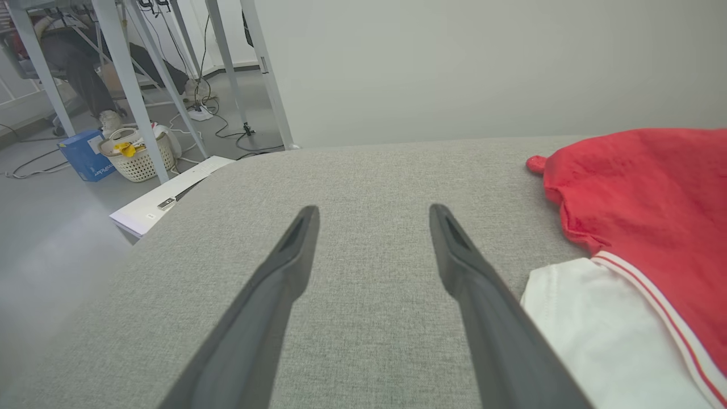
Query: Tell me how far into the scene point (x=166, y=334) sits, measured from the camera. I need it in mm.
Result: Somewhere near 191 millimetres.
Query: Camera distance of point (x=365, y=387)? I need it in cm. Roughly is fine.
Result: It's roughly 15 centimetres from the lens.
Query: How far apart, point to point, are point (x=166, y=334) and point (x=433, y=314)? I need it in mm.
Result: Straight line: 187 millimetres.
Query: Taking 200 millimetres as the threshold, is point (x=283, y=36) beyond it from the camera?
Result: yes
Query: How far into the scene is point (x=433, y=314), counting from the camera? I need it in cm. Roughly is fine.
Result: Somewhere near 18 centimetres.
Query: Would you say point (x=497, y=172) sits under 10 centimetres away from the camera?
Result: no
